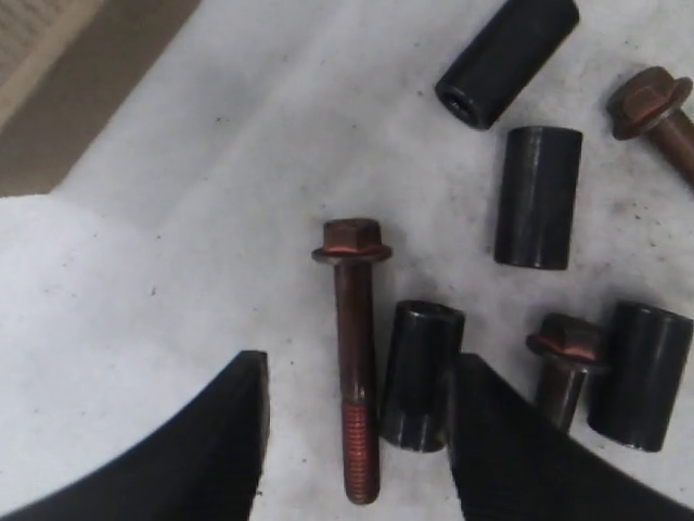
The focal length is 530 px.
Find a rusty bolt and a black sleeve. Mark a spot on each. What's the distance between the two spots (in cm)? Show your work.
Rusty bolt: pixel (355, 315), depth ≈ 13.5 cm
Black sleeve: pixel (422, 375), depth ≈ 13.1 cm
Difference across the image ≈ 2.1 cm
Depth difference = 13.5 - 13.1 = 0.4 cm
Distance = sqrt(difference across the image^2 + depth difference^2) = sqrt(2.1^2 + 0.4^2) = 2.1 cm
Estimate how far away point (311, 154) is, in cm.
14.3
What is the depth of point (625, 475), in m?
0.073
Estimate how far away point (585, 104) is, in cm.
14.2
